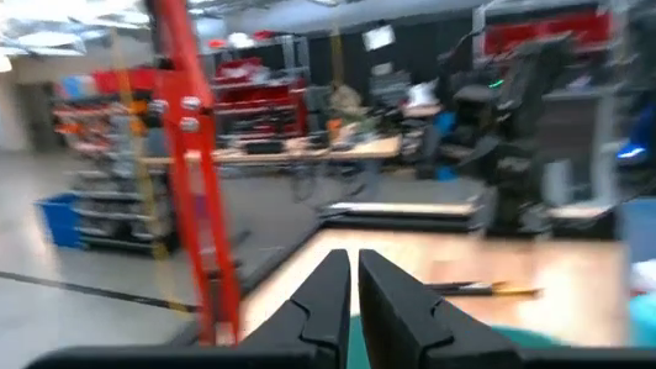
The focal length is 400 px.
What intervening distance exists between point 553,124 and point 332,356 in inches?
96.00

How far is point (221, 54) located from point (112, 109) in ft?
8.90

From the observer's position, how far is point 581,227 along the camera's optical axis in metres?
0.69

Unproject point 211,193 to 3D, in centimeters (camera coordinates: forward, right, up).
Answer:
(27.7, -8.2, -0.6)

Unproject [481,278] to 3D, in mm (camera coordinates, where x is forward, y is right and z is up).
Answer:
(588, 226, -139)

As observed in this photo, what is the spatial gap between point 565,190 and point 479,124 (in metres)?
1.98

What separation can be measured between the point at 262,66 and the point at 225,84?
55.0 centimetres

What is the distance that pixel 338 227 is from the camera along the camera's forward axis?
854 millimetres

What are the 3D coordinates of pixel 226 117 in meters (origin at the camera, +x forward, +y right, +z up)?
(5.238, -1.336, 0.870)

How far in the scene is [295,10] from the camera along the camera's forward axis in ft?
16.64

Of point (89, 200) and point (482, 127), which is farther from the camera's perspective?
point (89, 200)

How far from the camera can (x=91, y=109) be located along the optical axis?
113.12 inches

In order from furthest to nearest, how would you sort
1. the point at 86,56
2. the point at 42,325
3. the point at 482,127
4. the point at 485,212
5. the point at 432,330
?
the point at 86,56, the point at 42,325, the point at 485,212, the point at 482,127, the point at 432,330

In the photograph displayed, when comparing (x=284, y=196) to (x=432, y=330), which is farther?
(x=284, y=196)

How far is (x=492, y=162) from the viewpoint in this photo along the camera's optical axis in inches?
20.82

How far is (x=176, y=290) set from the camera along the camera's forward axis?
242.5 cm

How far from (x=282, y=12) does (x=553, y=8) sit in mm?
3025

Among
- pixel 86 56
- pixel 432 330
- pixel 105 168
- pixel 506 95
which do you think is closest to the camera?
pixel 432 330

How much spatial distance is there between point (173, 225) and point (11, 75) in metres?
3.87

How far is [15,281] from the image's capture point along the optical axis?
2.71m

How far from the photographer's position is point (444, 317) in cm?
6.7

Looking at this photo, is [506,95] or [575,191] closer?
[506,95]

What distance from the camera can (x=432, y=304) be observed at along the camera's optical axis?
72 mm
